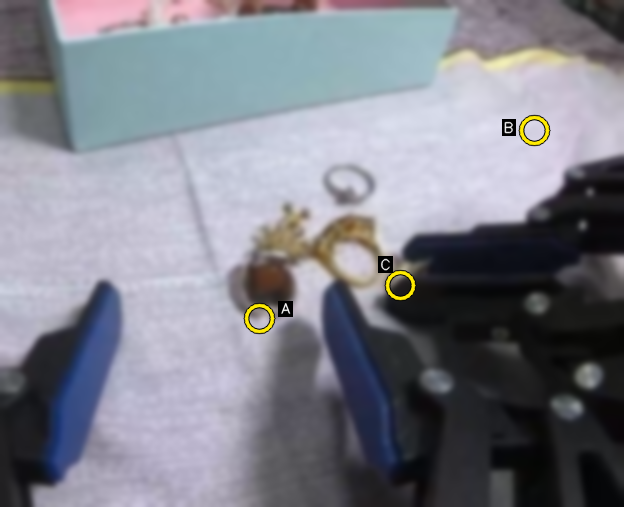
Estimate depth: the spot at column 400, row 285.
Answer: 14.6 centimeters
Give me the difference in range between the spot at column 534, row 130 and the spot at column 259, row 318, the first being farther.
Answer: 10.9 centimeters
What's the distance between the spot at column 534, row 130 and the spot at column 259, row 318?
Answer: 20.0 centimeters
